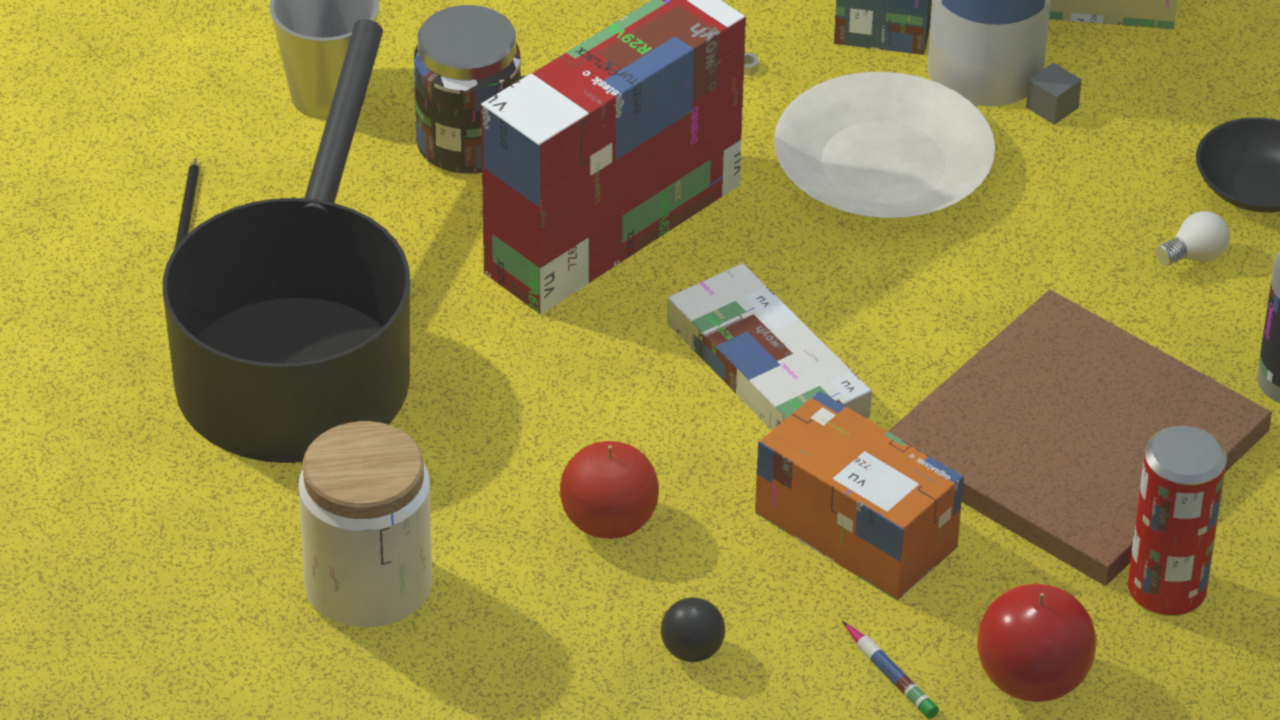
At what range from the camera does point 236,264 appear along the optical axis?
3.106m

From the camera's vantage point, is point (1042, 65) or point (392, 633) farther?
point (1042, 65)

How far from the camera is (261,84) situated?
3.317 metres

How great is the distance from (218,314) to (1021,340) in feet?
1.864

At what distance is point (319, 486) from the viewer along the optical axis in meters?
2.849

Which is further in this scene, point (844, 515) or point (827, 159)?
point (827, 159)

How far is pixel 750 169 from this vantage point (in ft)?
10.676

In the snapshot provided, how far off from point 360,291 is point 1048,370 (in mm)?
488

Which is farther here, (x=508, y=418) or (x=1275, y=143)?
(x=1275, y=143)

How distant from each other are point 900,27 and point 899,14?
0.041 ft

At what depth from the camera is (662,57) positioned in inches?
121.81

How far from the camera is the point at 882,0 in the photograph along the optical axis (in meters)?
3.320

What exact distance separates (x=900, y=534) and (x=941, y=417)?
0.538ft

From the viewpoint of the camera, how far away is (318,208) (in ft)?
10.107

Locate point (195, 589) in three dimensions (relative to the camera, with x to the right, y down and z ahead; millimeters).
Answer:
(-297, 153, 2944)

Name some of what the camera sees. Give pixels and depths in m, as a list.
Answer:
- plate (884, 144): 3.270 m
- box (858, 495): 2.917 m

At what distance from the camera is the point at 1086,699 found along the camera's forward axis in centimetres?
288.3

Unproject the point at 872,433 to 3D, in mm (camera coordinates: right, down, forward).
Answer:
(156, 49, 2959)
